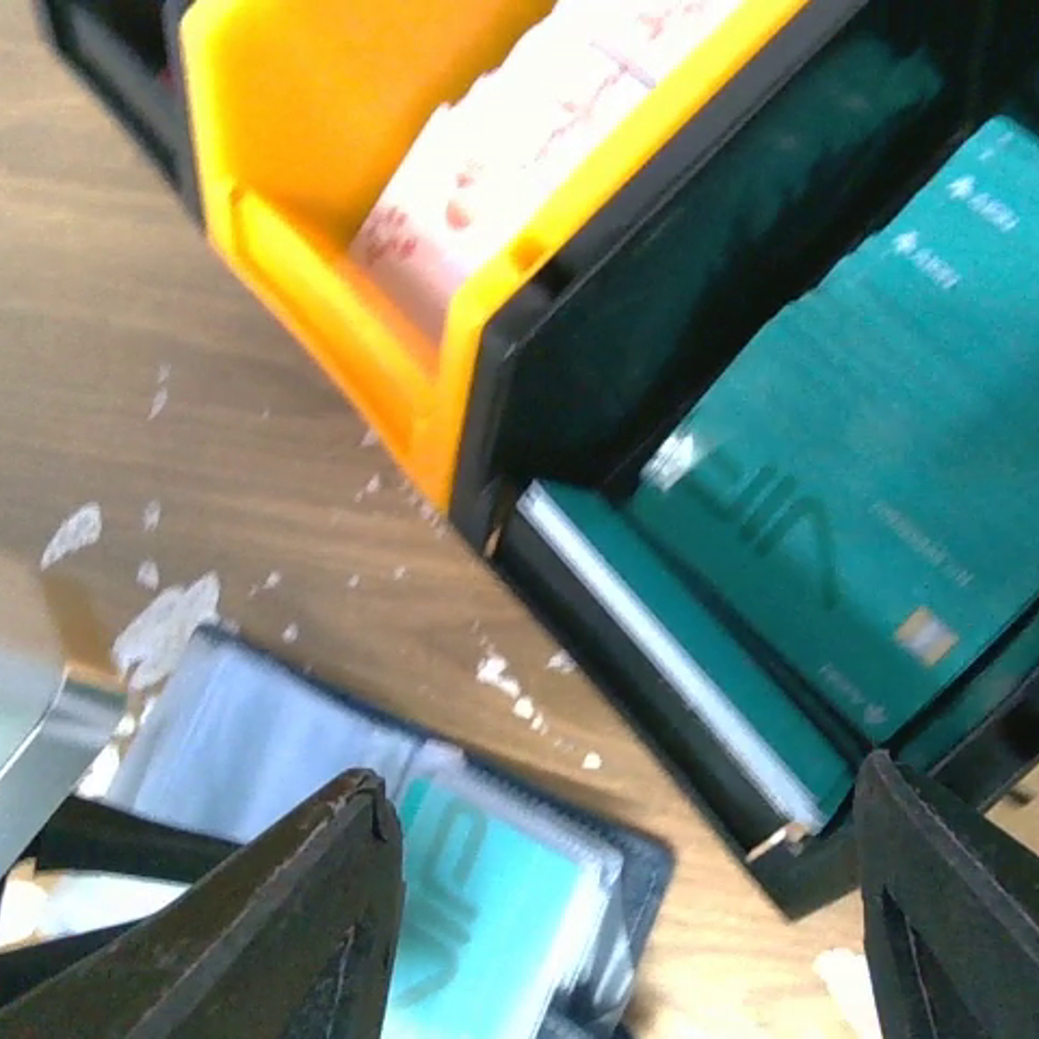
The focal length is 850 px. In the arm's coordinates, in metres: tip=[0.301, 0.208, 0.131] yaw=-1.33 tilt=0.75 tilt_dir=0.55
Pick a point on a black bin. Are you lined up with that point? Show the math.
Black bin: at (581, 369)
Spot straight below the gripper: (736, 781)
Offset right in the picture ≈ -0.026 m
Offset up in the picture ≈ 0.083 m
Picture right, in the arm's axes = (cos(yaw), sin(yaw)) = (cos(-1.33), sin(-1.33)) = (0.238, -0.971)
Picture up, in the arm's axes = (-sin(yaw), cos(yaw)) = (0.971, 0.238)
Move = offset right × picture right + offset up × picture up = -0.026 × (0.238, -0.971) + 0.083 × (0.971, 0.238) = (0.074, 0.045) m
Goal = tip + move = (0.301, 0.208) + (0.074, 0.045) = (0.375, 0.253) m
Distance to move = √(0.074² + 0.045²) = 0.087 m
Lined up (within 0.02 m)? 0.087 ≥ 0.02, so no
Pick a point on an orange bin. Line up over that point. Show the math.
Orange bin: at (321, 152)
Spot straight below the gripper: (736, 781)
Offset right in the picture ≈ -0.108 m
Offset up in the picture ≈ 0.165 m
Picture right, in the arm's axes = (cos(yaw), sin(yaw)) = (cos(-1.33), sin(-1.33)) = (0.238, -0.971)
Picture up, in the arm's axes = (-sin(yaw), cos(yaw)) = (0.971, 0.238)
Move = offset right × picture right + offset up × picture up = -0.108 × (0.238, -0.971) + 0.165 × (0.971, 0.238) = (0.135, 0.144) m
Goal = tip + move = (0.301, 0.208) + (0.135, 0.144) = (0.436, 0.352) m
Distance to move = √(0.135² + 0.144²) = 0.197 m
Lined up to begin with (within 0.02 m)? 0.197 ≥ 0.02, so no
